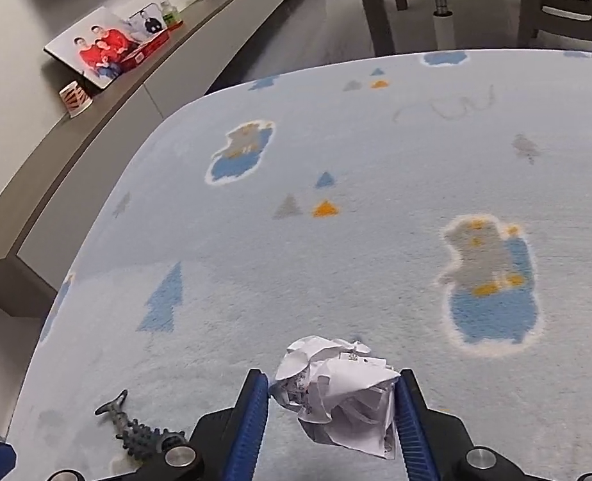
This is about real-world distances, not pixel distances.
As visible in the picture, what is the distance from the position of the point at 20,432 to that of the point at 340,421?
0.889ft

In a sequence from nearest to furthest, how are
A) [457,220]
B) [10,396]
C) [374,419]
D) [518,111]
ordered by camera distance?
[374,419], [457,220], [518,111], [10,396]

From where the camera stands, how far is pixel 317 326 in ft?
0.674

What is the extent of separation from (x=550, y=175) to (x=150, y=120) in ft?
2.999

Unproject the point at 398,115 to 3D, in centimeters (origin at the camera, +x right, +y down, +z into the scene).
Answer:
(8.3, -10.6, 30.9)

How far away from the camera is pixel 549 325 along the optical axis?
0.161 m

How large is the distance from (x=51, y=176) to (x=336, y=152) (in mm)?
641

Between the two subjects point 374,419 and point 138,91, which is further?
point 138,91

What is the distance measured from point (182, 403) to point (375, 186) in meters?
0.183

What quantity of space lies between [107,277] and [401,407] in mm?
269

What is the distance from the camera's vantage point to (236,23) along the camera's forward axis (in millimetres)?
1337

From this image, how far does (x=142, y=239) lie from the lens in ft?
1.014

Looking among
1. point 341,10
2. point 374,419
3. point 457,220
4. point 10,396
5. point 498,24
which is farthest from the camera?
point 341,10

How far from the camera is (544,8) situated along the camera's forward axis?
100.3 cm

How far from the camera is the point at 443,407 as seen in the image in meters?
0.156

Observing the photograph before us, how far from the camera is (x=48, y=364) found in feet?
0.846

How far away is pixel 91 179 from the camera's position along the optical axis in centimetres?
73.9

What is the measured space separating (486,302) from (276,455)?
0.424ft

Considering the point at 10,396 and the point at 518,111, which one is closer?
the point at 518,111

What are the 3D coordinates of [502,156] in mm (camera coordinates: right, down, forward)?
(141, -63, 244)

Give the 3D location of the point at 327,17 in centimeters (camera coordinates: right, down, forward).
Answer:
(14.8, -128.8, 200.0)

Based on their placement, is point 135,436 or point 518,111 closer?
point 135,436

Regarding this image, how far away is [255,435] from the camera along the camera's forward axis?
0.094 metres
